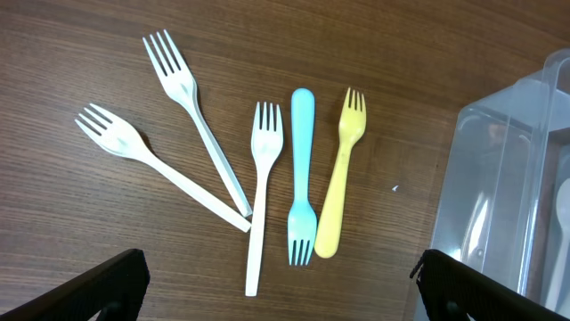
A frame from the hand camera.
(1) Which is safer from a crop that removes the bottom part of the photo, the yellow plastic fork located at x=353, y=116 or the blue fork located at x=301, y=221?
1: the yellow plastic fork 2: the blue fork
Solution: 1: the yellow plastic fork
(2) A scan reads the image's pixels row by row starting from the top. Which does it reach first, the yellow plastic fork located at x=353, y=116 or the blue fork located at x=301, y=221?
1: the blue fork 2: the yellow plastic fork
Solution: 2: the yellow plastic fork
